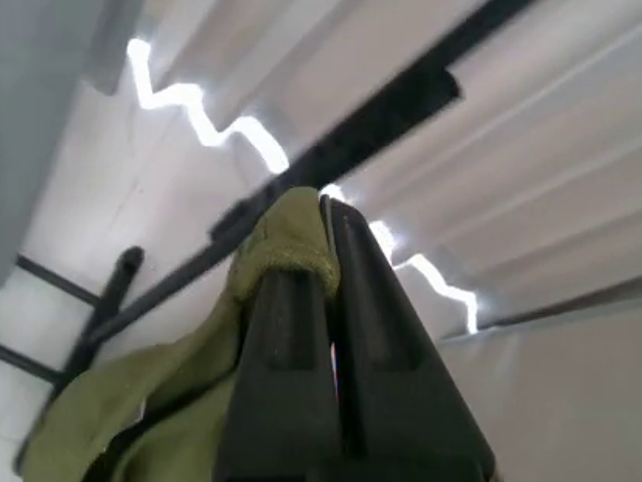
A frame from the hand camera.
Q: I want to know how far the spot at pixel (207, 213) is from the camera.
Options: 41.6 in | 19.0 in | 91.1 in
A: 41.6 in
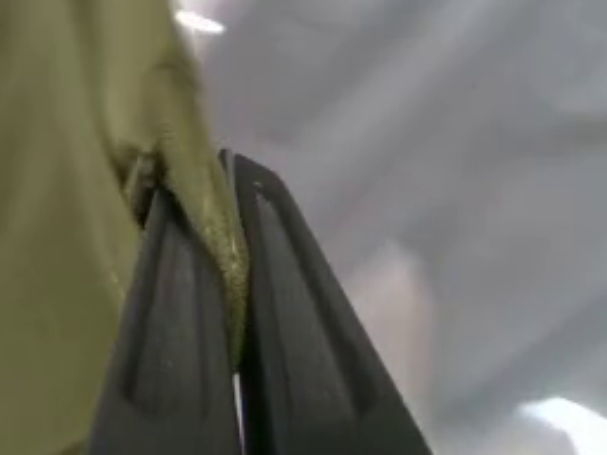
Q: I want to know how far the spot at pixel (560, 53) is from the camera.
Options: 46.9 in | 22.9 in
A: 46.9 in
